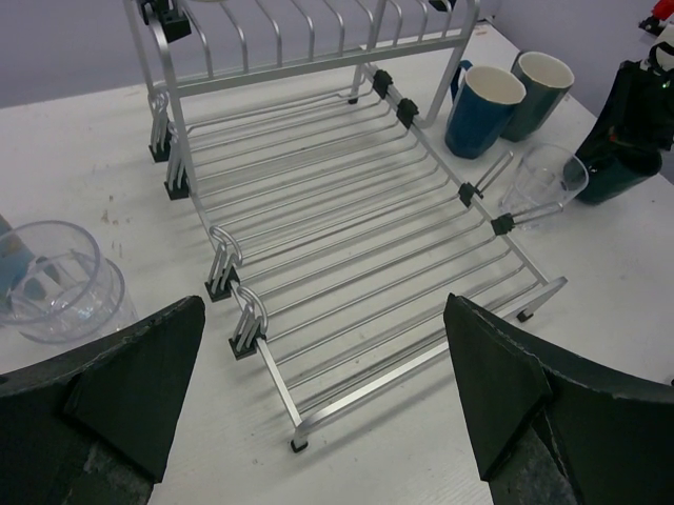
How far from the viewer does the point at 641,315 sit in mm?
515

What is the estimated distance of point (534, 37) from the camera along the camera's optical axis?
2.769 feet

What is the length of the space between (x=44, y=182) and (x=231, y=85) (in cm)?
32.1

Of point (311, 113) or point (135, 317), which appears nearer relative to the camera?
point (135, 317)

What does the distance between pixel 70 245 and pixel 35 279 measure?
0.040m

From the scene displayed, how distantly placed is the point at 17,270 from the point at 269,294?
0.738ft

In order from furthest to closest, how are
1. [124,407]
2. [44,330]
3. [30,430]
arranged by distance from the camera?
[44,330] → [124,407] → [30,430]

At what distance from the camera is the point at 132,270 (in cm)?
44.8

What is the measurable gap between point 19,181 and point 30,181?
1.1 cm

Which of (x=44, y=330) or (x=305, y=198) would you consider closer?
(x=44, y=330)

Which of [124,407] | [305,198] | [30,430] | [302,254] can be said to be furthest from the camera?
[305,198]

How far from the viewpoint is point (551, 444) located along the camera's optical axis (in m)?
0.080

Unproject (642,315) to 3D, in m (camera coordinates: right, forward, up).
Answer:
(0.380, 0.515, -0.075)

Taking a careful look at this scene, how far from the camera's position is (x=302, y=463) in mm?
373

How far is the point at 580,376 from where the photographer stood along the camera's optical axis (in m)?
0.075

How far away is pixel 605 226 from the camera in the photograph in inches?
23.19

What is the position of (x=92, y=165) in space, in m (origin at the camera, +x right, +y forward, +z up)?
(-0.320, 0.518, 0.115)

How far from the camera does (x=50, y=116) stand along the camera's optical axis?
55.3 centimetres

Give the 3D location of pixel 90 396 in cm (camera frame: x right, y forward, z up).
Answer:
(-5.1, 8.2, -2.8)

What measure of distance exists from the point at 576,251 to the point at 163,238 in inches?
21.01

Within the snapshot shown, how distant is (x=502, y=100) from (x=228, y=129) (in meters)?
0.382

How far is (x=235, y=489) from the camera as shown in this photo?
1.163ft

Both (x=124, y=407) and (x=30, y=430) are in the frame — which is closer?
(x=30, y=430)
